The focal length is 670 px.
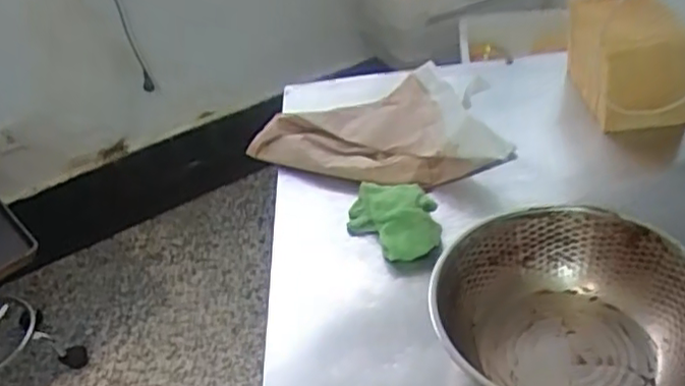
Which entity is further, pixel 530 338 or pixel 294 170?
pixel 294 170

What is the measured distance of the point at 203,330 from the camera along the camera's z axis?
1911 millimetres

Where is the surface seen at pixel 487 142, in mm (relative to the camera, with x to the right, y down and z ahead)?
(188, -66, 869)

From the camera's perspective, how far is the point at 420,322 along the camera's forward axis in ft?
2.24

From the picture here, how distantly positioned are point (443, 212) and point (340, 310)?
18.4cm

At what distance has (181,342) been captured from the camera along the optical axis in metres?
1.91

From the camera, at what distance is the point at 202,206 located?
2462 mm

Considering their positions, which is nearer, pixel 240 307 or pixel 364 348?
pixel 364 348

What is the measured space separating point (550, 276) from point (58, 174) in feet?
7.05

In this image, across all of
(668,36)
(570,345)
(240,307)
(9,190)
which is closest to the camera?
(570,345)

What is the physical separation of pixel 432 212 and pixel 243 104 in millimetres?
1763

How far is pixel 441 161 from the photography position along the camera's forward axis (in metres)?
0.89

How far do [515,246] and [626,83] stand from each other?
0.35m

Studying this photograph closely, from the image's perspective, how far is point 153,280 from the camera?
83.55 inches

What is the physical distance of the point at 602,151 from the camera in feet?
3.03

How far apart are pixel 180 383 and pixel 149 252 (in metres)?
0.62

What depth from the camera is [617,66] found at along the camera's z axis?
2.922ft

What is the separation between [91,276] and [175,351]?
56.5cm

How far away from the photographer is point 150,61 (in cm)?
239.6

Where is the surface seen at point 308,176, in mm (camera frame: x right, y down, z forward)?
(-47, -23, 964)

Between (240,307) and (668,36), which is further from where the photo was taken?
(240,307)

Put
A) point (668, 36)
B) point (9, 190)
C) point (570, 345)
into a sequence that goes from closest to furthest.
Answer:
point (570, 345), point (668, 36), point (9, 190)

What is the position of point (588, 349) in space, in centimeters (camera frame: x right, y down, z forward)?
(23.9, 15.2, 63.3)
